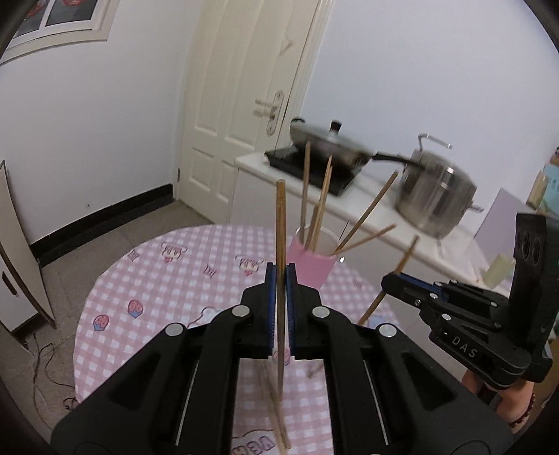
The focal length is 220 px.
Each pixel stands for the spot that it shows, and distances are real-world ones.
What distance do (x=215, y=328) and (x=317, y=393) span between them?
10.37 inches

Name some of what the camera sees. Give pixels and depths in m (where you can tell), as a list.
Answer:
- door (244, 87): 1.084 m
- steel pot (436, 196): 0.538 m
- white counter (367, 196): 0.717 m
- board (14, 252)
- pink checked table (167, 287): 0.307 m
- lidded pan (328, 147): 0.626 m

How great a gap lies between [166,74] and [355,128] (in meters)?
1.316

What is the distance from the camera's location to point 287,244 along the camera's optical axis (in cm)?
48.6

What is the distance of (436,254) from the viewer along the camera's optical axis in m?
0.500

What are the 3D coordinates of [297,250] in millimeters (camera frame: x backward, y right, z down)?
(-327, 24, 52)

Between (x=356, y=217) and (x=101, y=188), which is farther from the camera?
(x=101, y=188)

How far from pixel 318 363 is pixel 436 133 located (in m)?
0.967

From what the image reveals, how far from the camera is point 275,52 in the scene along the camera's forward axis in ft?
3.005

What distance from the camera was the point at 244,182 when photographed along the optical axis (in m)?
0.683

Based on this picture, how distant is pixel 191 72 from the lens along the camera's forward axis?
1.211 meters

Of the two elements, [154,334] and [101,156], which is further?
[101,156]

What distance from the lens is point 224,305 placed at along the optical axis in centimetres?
31.5

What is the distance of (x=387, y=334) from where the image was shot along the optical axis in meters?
0.062

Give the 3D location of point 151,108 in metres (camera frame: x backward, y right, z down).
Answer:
(-1.193, -0.918, -0.761)

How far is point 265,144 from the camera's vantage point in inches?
45.54

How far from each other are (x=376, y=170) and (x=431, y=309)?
93.0 cm

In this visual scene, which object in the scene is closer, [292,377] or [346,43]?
[292,377]
